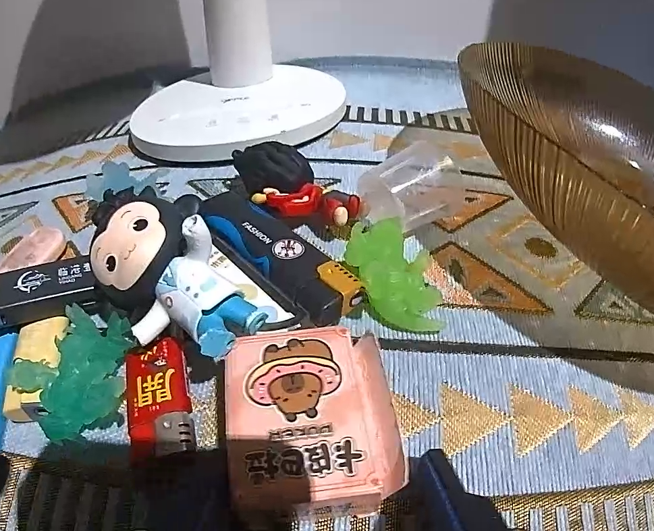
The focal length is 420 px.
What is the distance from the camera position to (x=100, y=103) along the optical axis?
34.5 centimetres

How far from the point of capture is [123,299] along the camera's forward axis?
0.126 metres

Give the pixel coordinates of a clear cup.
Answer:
(417, 190)

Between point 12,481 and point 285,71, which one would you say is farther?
point 285,71

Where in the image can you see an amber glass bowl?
(649, 205)

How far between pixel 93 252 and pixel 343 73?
0.297 metres

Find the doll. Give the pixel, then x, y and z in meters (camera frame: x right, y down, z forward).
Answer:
(143, 258), at (-0.058, -0.004, 0.123)

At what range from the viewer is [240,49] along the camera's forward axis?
27.8 cm

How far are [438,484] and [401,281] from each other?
0.266 ft

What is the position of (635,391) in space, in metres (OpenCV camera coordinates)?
(0.131, 0.045, 0.134)

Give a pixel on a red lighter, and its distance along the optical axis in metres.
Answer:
[157, 397], 0.122 metres

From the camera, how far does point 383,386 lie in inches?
4.59

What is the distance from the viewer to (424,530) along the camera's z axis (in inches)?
3.99

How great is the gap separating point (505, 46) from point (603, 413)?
0.235 m

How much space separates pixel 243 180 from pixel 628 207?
0.162 meters

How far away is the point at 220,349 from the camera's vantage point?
0.122 metres

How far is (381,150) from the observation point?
0.254 metres

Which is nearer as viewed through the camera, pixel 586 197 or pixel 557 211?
pixel 586 197

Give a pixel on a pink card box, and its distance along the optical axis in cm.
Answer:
(311, 421), 10.7 cm

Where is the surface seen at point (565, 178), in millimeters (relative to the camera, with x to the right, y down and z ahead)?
(81, -34, 125)

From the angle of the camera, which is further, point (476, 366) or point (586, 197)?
point (476, 366)

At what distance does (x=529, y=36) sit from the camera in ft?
1.027
